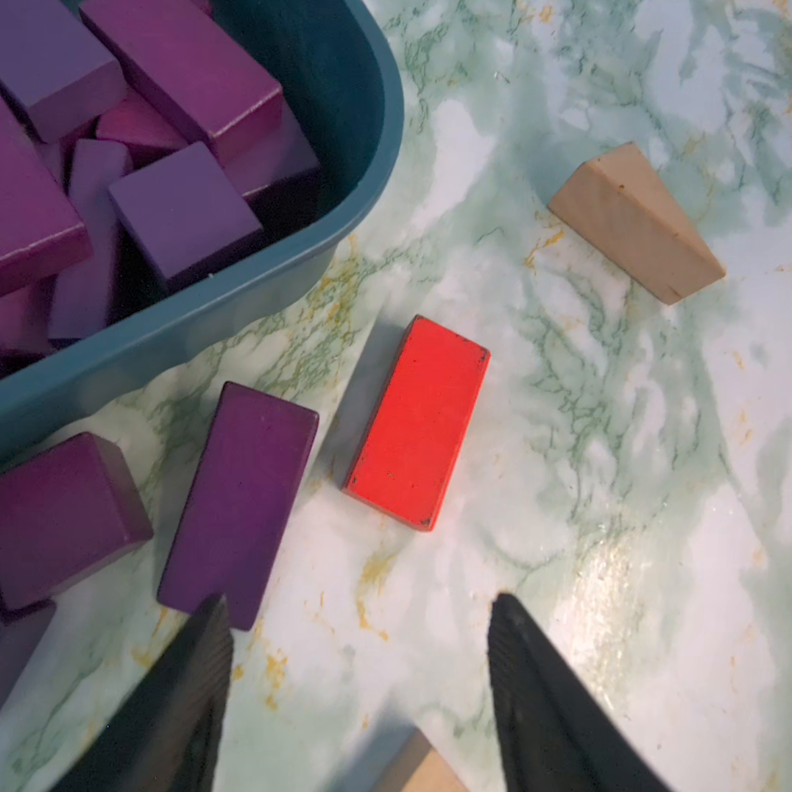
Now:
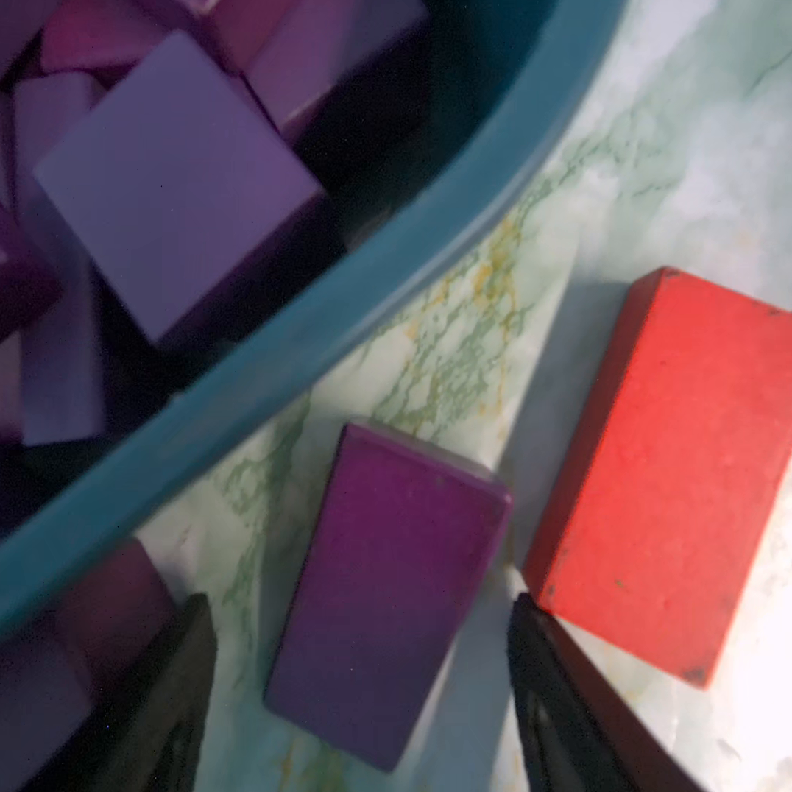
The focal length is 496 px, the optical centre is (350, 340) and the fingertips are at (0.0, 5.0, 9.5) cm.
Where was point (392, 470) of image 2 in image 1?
[254, 403]
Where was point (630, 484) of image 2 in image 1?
[397, 420]
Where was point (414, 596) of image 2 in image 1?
[271, 474]
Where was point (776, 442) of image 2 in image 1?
[466, 405]
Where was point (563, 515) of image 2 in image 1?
[363, 440]
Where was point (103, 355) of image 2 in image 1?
[112, 292]
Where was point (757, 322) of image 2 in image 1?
[458, 345]
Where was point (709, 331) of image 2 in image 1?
[438, 348]
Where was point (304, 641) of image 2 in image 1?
[198, 514]
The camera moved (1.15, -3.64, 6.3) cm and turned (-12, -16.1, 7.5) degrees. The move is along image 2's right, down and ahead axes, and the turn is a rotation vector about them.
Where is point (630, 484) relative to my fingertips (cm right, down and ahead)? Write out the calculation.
Same point in image 1: (397, 420)
Lens distortion: small
With the camera's turn undone = (397, 420) rotated by (12, 16.1, -7.5) degrees = (548, 300)
Disparity in y = 300 - 484 = -184 px
Pixels from centre = 300 - 340 = -40 px
Depth = (focal length · move down - pixels from centre · move ahead) / disparity = (496 · (-3.64) - (-40) · 6.3) / (-184) = (-1805.44 - (-252)) / (-184) = -1553.44 / (-184) = 8.4 cm
Right of the camera ≈ 4.8 cm
Down from the camera ≈ 2.3 cm
From the fingertips = (right, down, depth) - fingertips = (4.8, 2.3, 8.4) - (0.0, 5.0, 9.5) = (4.8, -2.7, -1.1) cm
Would closing now pinch that exact spot? no
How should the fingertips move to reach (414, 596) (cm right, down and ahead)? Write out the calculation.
Same point in image 1: (271, 474)
Lens distortion: small
With the camera's turn undone = (271, 474) rotated by (12, 16.1, -7.5) degrees = (423, 366)
Disparity in y = 366 - 596 = -230 px
Pixels from centre = 366 - 340 = 26 px
Depth = (focal length · move down - pixels from centre · move ahead) / disparity = (496 · (-3.64) - 26 · 6.3) / (-230) = (-1805.44 - 163.8) / (-230) = -1969.24 / (-230) = 8.6 cm
Right of the camera ≈ 1.1 cm
Down from the camera ≈ 4.2 cm
From the fingertips = (right, down, depth) - fingertips = (1.1, 4.2, 8.6) - (0.0, 5.0, 9.5) = (1.1, -0.8, -0.9) cm
Would closing now pinch that exact spot? maybe
